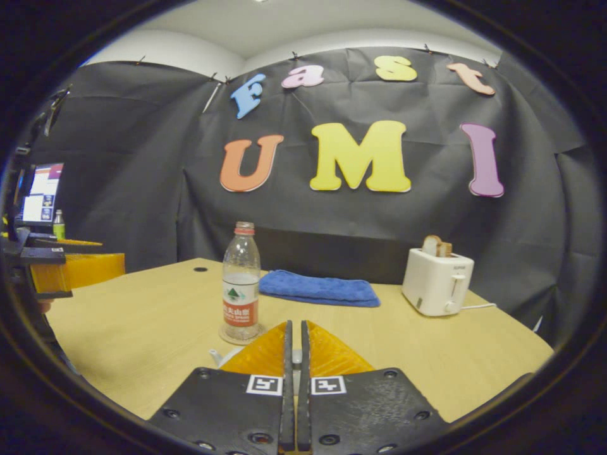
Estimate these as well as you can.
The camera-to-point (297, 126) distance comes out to 780 mm.
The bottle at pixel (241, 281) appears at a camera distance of 291 mm.
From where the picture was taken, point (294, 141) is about 785 mm away.
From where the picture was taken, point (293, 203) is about 778 mm away.
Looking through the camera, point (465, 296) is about 365 mm away.
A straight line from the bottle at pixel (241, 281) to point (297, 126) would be 752 mm long.
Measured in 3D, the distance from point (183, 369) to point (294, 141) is 872 mm.
